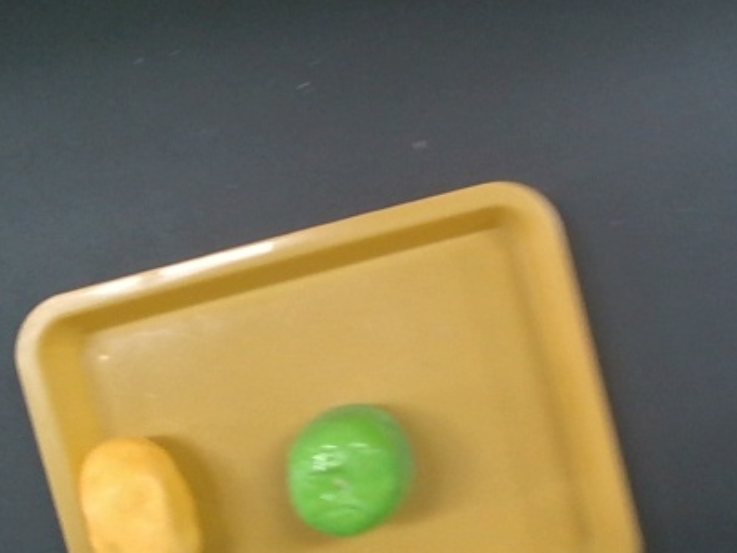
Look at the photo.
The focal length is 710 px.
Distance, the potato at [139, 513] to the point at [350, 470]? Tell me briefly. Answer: Somewhere around 4.7in.
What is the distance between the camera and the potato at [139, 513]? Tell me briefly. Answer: Estimated at 15.4in.
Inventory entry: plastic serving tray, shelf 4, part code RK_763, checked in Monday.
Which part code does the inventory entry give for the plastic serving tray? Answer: RK_763
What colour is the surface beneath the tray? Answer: The surface beneath the tray is dark grey.
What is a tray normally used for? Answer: A tray is normally used for holding or carrying items together.
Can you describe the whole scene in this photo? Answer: A yellowish tray with rounded corners sits at an angle on a dark surface. Inside it are a shiny, round green object and an orange-yellow, oblong object that is cut off by the bottom edge of the photo.
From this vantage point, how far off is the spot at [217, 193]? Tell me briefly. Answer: It's about 18.3in away.
